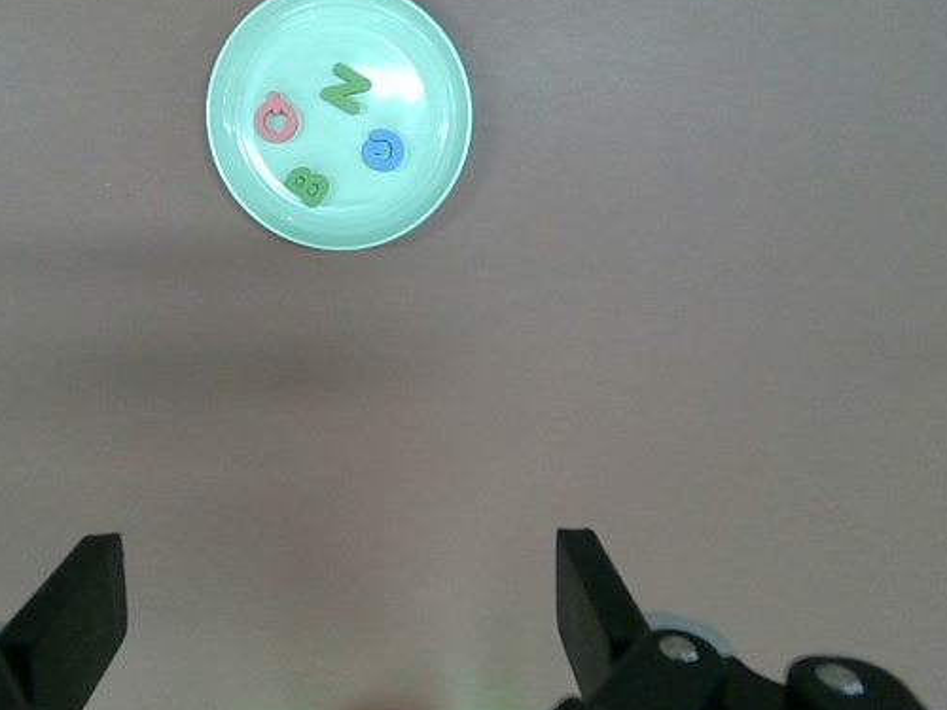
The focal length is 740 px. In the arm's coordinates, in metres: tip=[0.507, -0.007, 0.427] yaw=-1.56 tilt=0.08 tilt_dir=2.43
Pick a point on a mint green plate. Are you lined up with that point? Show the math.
Mint green plate: pixel (339, 103)
Going straight down, the gripper lands at: (399, 256)
Offset right in the picture: about -0.045 m
Offset up in the picture: about 0.119 m
Picture right, in the arm's axes = (cos(yaw), sin(yaw)) = (cos(-1.56), sin(-1.56)) = (0.011, -1.000)
Picture up, in the arm's axes = (-sin(yaw), cos(yaw)) = (1.000, 0.011)
Move = offset right * picture right + offset up * picture up = -0.045 * (0.011, -1.000) + 0.119 * (1.000, 0.011) = (0.119, 0.046) m
Goal = tip + move = (0.507, -0.007) + (0.119, 0.046) = (0.626, 0.039) m
Distance to move = sqrt(0.119^2 + 0.046^2) = 0.128 m
Lined up (within 0.02 m)? 0.128 >= 0.02, so no
